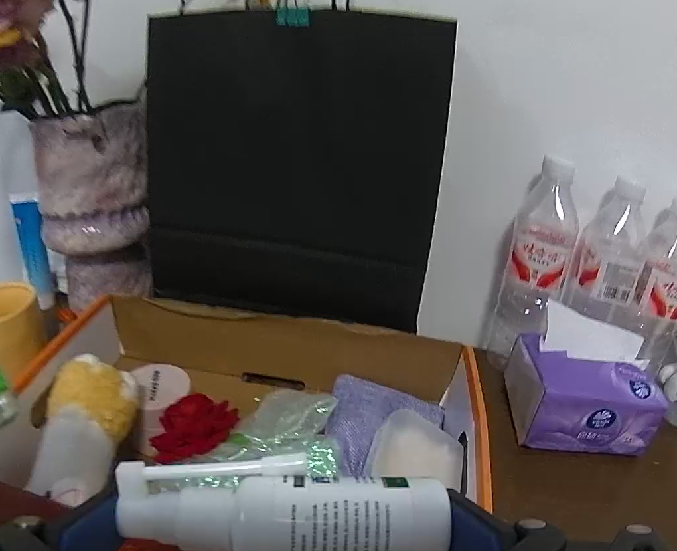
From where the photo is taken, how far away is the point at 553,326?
1.363 feet

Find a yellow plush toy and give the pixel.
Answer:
(88, 410)

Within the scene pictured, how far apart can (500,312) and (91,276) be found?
431 millimetres

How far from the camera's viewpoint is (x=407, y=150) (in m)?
0.365

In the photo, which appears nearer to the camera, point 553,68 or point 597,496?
point 597,496

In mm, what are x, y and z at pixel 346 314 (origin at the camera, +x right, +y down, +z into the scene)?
(7, 33, 428)

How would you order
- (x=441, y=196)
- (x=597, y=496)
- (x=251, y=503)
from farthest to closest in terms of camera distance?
1. (x=441, y=196)
2. (x=597, y=496)
3. (x=251, y=503)

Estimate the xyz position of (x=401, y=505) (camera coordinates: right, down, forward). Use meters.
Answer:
(0.017, 0.056, 0.112)

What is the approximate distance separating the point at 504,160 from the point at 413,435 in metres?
0.295

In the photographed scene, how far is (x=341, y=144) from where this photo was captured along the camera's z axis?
0.375 metres

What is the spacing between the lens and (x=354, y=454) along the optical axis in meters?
0.314

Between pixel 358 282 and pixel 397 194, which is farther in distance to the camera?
pixel 358 282

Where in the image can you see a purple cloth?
[380, 420]

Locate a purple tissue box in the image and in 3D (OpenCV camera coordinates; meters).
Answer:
(586, 407), at (0.211, 0.099, 0.367)

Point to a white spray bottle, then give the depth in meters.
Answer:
(300, 520), 0.108 meters

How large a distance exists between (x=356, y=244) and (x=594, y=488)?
28.9 centimetres

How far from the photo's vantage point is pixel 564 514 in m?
0.325

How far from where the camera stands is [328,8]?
1.110 feet

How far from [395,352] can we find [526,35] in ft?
1.080

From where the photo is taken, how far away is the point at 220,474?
0.119 metres

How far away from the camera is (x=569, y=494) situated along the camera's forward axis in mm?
344
